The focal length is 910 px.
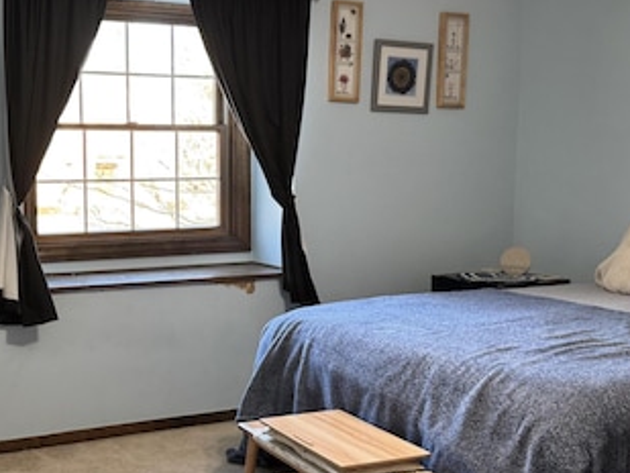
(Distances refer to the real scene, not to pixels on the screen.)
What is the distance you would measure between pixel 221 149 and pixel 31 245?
1.22 meters

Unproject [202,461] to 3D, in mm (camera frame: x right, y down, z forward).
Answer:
(-464, 929, 3711)

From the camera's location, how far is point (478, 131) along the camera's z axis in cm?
505

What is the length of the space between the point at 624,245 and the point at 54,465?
2660mm

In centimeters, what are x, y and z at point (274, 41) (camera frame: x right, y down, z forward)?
(-19, -91, 423)

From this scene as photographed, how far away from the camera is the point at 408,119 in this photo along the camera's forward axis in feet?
15.8

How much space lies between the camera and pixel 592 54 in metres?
4.78

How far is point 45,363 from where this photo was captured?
3.83m

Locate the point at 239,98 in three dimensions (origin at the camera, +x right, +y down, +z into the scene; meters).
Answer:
(-0.35, -0.63, 4.16)

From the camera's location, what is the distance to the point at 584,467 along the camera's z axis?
2312 millimetres

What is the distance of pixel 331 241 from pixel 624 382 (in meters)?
2.23

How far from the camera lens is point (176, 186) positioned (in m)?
4.43

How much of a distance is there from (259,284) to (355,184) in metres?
0.74

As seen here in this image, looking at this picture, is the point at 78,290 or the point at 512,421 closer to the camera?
the point at 512,421

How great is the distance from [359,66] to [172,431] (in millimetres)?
1999

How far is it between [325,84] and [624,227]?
163 centimetres

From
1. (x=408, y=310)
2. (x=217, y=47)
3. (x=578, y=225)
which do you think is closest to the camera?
(x=408, y=310)

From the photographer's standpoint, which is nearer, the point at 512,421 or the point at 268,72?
the point at 512,421

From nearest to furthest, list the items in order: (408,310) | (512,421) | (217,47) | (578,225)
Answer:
(512,421)
(408,310)
(217,47)
(578,225)

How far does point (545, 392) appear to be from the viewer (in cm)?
248

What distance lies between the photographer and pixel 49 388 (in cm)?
384

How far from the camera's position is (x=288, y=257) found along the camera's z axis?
4.33 metres
